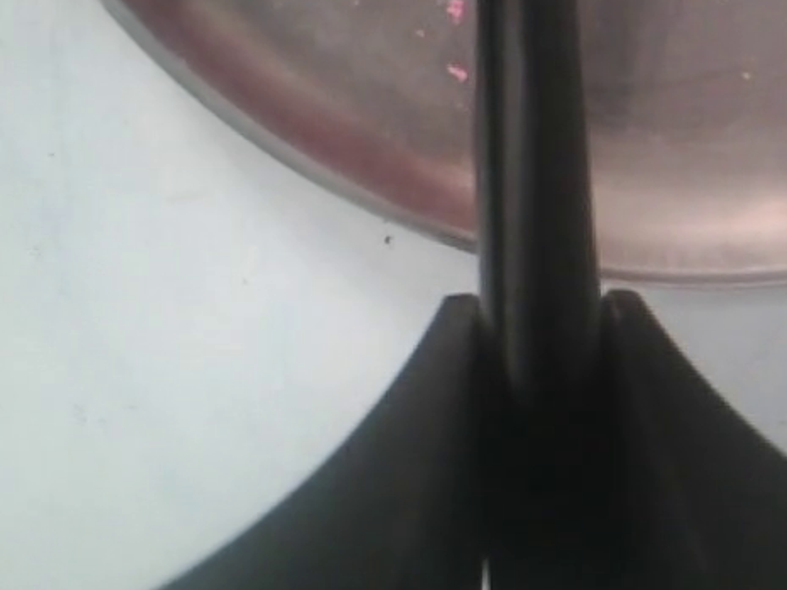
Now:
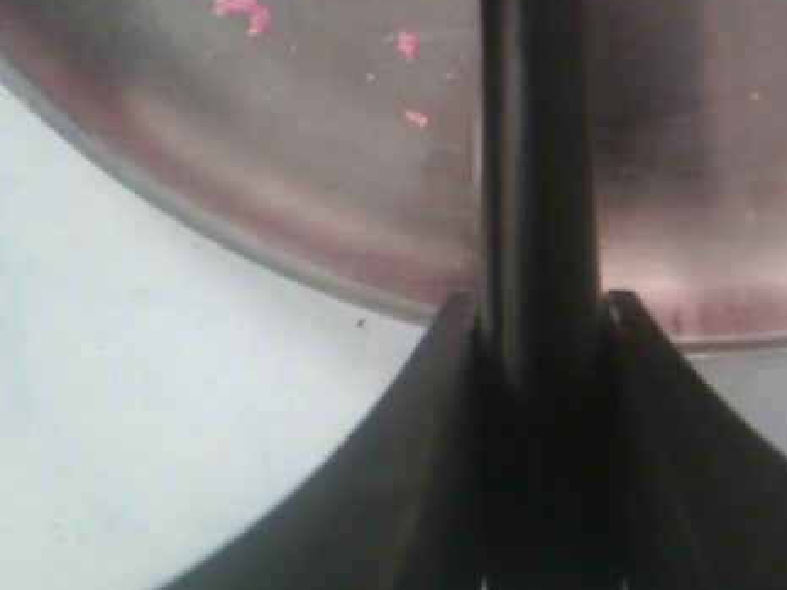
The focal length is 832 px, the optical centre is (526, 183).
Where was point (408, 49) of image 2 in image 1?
[456, 12]
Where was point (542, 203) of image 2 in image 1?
moved
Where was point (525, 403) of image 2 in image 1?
moved
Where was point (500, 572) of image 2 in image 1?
moved
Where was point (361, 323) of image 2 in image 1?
[388, 240]
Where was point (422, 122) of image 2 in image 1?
[462, 77]
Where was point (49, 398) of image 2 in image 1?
[97, 285]
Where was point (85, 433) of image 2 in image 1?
[126, 319]
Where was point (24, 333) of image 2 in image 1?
[81, 226]
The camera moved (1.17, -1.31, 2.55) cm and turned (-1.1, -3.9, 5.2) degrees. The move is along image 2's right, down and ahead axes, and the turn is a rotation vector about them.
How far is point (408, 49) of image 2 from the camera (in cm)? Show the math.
In image 1: (456, 12)
Lens distortion: small
With the camera's turn undone = (456, 12) rotated by (1.1, 3.9, -5.2) degrees = (497, 1)
Parallax in x = 497 - 408 = 89 px
Pixels from centre = 497 - 526 = -29 px
Depth = (focal length · move right - pixels from centre · move ahead) / parallax = (832 · 1.17 - (-29) · 2.55) / 89 = (973.44 - (-73.95)) / 89 = 1047.39 / 89 = 11.8 cm
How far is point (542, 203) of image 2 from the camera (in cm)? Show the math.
In image 1: it moved, so can't triangulate
Estimated depth ≈ 10.9 cm
